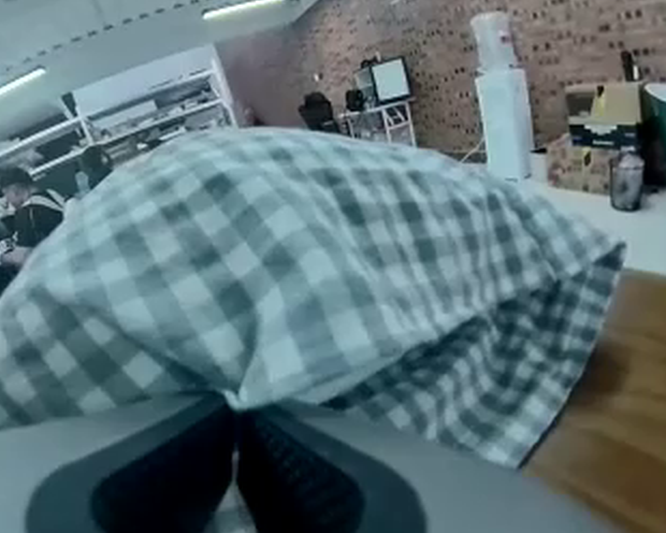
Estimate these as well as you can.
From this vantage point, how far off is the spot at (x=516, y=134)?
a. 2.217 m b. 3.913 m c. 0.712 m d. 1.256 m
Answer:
a
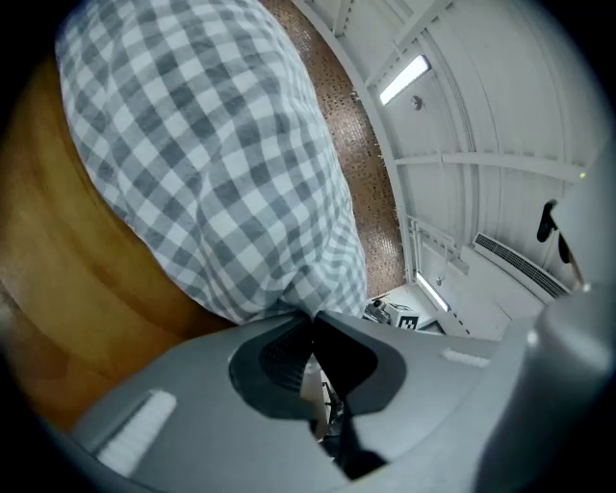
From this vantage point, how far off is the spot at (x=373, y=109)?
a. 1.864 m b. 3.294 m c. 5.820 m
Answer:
a
